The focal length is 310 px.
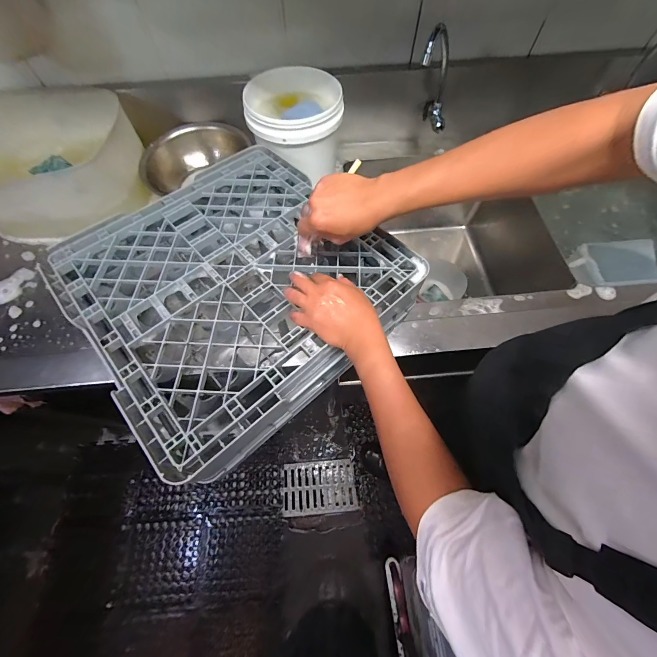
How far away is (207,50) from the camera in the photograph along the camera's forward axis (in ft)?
2.314

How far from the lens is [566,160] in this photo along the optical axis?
1.026 ft

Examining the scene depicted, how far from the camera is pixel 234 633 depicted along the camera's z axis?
1076 millimetres

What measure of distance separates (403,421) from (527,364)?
154 millimetres

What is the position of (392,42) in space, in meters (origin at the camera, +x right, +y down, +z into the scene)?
(0.154, -0.691, 0.741)

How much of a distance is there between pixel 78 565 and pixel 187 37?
1.653 meters

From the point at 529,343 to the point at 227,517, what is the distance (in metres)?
1.280

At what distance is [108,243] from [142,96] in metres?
0.449

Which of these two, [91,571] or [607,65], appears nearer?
[607,65]

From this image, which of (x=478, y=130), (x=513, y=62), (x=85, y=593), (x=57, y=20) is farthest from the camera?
(x=85, y=593)

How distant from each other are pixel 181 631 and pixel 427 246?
1.628 meters

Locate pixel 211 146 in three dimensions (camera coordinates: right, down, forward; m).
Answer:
(-0.313, -0.489, 0.825)

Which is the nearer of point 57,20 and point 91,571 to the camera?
point 57,20

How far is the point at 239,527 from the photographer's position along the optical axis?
120.1 centimetres

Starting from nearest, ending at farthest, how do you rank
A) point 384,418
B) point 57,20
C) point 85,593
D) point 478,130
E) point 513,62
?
point 384,418 → point 57,20 → point 513,62 → point 478,130 → point 85,593

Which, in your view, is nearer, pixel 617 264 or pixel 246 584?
pixel 617 264

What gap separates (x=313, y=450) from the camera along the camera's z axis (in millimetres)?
1336

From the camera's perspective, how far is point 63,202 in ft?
2.153

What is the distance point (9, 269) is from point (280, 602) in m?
1.333

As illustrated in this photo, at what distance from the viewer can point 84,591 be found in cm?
108.1

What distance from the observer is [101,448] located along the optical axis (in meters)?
1.337

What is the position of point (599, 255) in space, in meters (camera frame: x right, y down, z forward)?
(0.699, -0.188, 0.793)

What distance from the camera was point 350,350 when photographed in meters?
0.432
